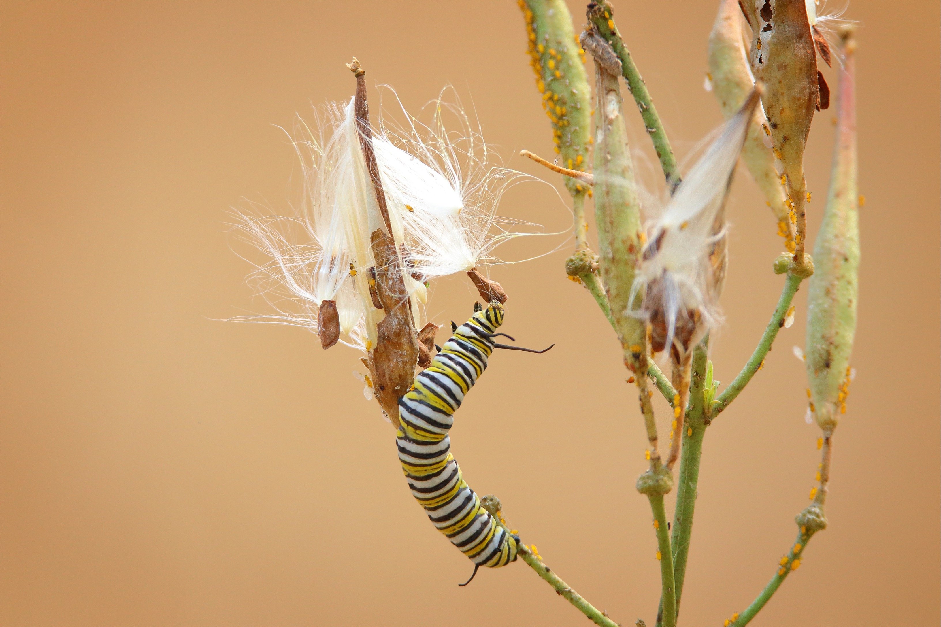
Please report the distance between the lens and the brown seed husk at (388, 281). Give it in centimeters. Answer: ~18.3 centimeters
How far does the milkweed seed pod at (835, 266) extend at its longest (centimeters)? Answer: ~6.3 centimeters
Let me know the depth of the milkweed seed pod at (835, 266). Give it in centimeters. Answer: ~16.3 centimeters
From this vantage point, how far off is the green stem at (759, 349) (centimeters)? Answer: ~18.5 centimeters
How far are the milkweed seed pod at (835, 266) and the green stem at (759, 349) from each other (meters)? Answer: ~0.027 meters
